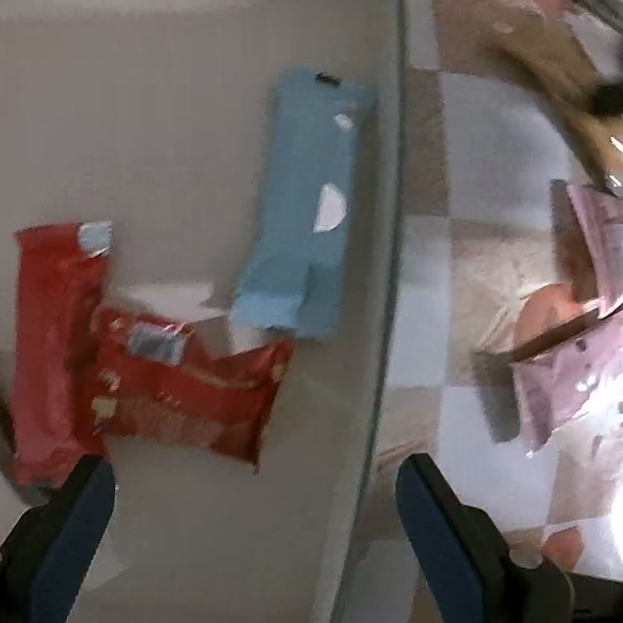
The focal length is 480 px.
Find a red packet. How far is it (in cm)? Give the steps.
Location: (151, 383)
Edges: (88, 366), (273, 403)
Apparent size = √((273 − 88)² + (403 − 366)²) = 189 px
Actual size ≈ 6.6 cm
Distance = focal length × actual size ÷ apparent size = 480 × 6.6 ÷ 189 = 16.8 cm
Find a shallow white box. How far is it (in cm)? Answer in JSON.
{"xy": [87, 79], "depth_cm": 16.3}
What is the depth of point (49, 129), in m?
0.165
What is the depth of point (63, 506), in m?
0.085
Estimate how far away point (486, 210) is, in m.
0.165
